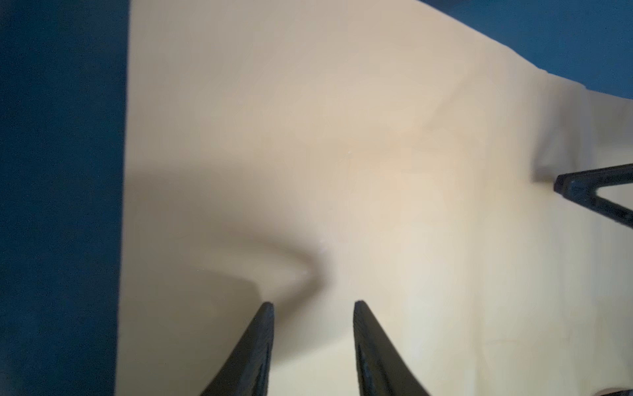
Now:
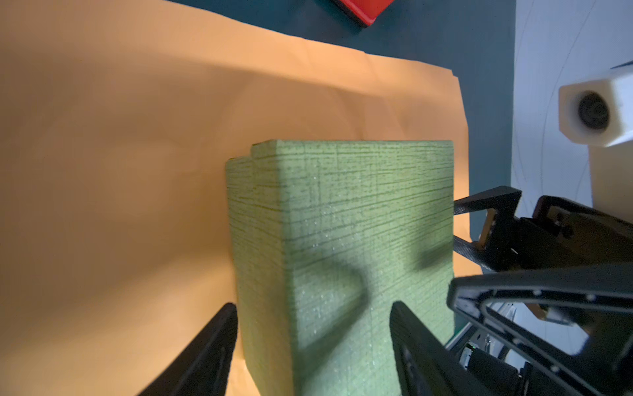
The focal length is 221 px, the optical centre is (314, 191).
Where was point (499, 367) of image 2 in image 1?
out of view
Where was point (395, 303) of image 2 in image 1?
moved
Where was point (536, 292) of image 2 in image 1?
moved
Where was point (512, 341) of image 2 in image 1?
moved
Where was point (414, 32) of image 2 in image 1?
out of view
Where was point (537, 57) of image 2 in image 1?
out of view
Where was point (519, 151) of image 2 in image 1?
out of view
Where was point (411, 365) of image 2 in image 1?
on the gripper
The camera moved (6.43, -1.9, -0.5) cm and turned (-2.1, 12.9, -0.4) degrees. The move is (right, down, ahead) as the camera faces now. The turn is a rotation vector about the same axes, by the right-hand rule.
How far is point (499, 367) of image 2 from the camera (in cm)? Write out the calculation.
In image 1: out of view, so can't triangulate
Depth by eye ~ 32.7 cm
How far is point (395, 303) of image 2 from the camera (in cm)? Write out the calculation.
In image 1: it moved, so can't triangulate
Depth by eye ~ 8.9 cm
